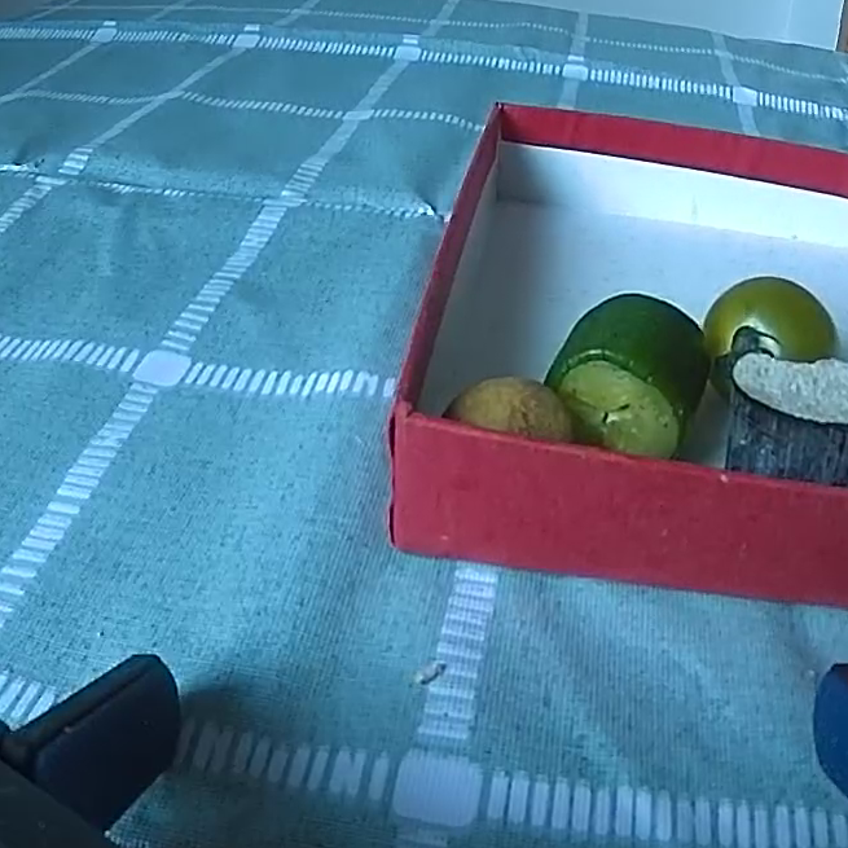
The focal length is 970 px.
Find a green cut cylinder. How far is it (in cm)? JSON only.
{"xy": [631, 379], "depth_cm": 19.8}
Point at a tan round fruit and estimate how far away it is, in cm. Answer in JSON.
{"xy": [510, 409], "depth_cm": 18.6}
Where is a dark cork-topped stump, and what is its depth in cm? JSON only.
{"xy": [812, 425], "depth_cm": 18.0}
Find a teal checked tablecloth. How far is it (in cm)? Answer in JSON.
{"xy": [9, 263], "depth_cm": 27.4}
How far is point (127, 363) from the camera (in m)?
0.236
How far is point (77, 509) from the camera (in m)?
0.191
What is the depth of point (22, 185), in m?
0.316
